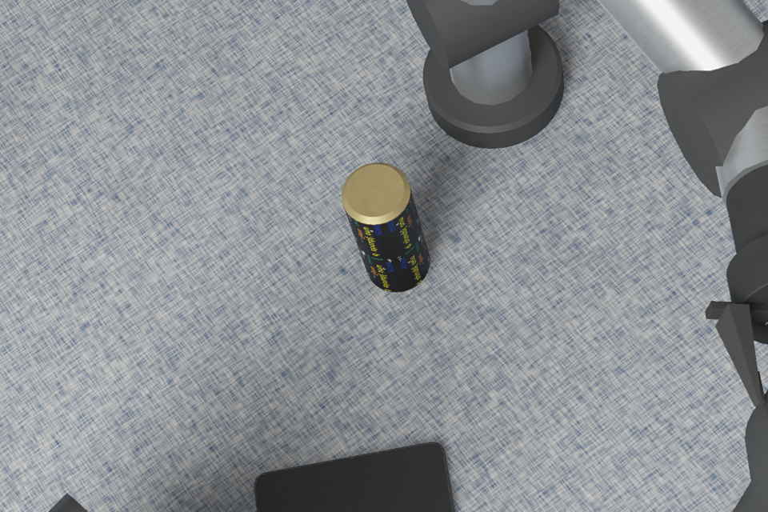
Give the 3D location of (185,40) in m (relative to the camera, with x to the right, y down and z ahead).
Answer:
(-0.176, -0.191, 1.696)

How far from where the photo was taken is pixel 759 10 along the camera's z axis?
1.626 m

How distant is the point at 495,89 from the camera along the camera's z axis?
1.562 m

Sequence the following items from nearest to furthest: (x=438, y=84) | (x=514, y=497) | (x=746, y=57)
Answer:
(x=746, y=57), (x=514, y=497), (x=438, y=84)

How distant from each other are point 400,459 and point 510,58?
0.331 m

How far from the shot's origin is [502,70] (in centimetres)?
153.8

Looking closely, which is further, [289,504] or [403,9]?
[403,9]

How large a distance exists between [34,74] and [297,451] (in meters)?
0.440

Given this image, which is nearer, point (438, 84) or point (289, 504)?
point (289, 504)

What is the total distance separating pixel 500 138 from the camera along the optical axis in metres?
1.584

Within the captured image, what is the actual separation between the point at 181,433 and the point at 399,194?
0.272 meters

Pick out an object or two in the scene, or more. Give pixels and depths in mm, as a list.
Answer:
- can [386,226]: 1450 mm

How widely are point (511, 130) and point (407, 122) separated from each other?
0.100 meters

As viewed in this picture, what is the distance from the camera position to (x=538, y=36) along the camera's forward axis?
1.605m

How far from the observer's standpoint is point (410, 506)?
4.832 ft

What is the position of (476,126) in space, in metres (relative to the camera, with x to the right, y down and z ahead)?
(0.076, -0.107, 1.577)

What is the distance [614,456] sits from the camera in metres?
1.475

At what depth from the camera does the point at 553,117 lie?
1.604 meters
